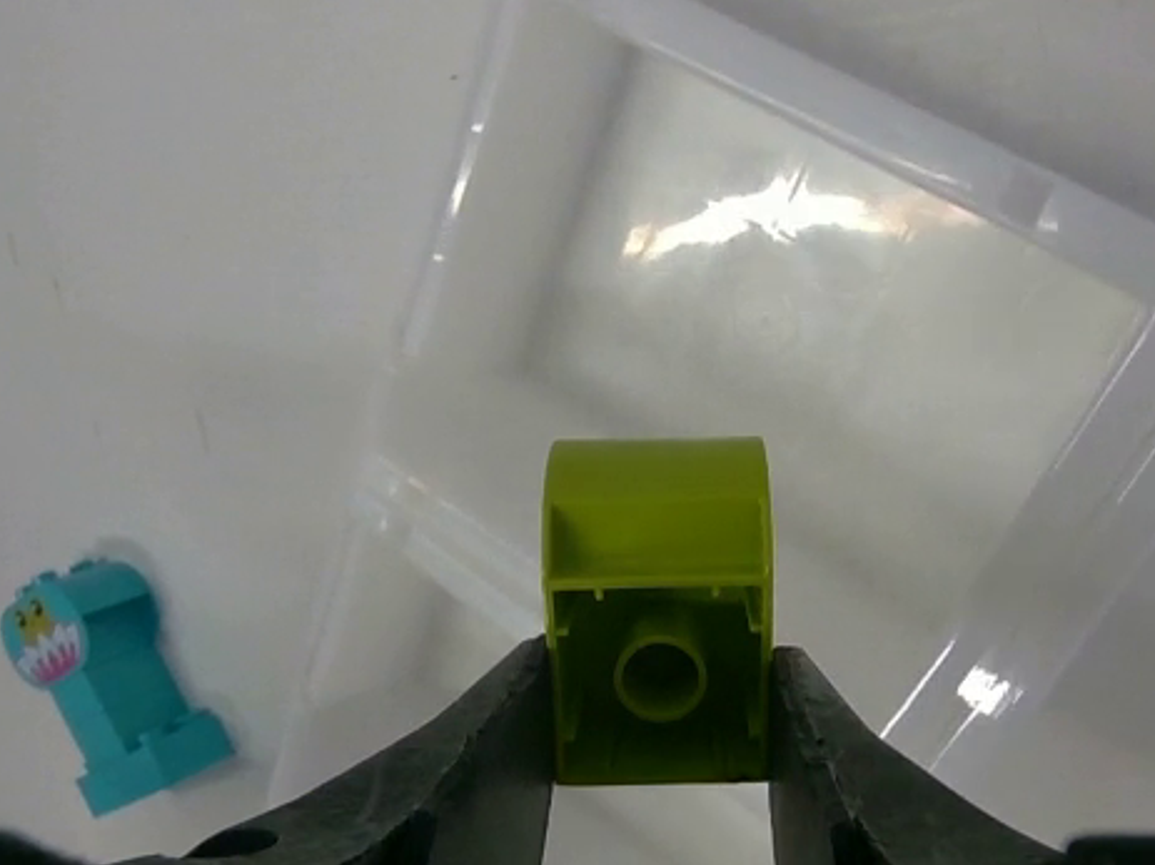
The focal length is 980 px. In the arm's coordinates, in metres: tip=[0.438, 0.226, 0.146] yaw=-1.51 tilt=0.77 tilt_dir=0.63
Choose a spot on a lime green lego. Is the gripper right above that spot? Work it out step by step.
Lime green lego: at (659, 527)
Spot straight below the gripper: (662, 667)
Error right in the image ≈ 0.003 m
Error up in the image ≈ 0.024 m
Image right, in the arm's axes = (cos(yaw), sin(yaw)) = (cos(-1.51), sin(-1.51)) = (0.061, -0.998)
Image up, in the arm's axes = (-sin(yaw), cos(yaw)) = (0.998, 0.061)
Move = error right × image right + error up × image up = 0.003 × (0.061, -0.998) + 0.024 × (0.998, 0.061) = (0.024, -0.002) m
New position = tip + move = (0.438, 0.226) + (0.024, -0.002) = (0.462, 0.224) m
Distance to move = √(0.024² + (-0.002)²) = 0.024 m
Lined up (within 0.02 m)? 0.024 ≥ 0.02, so no
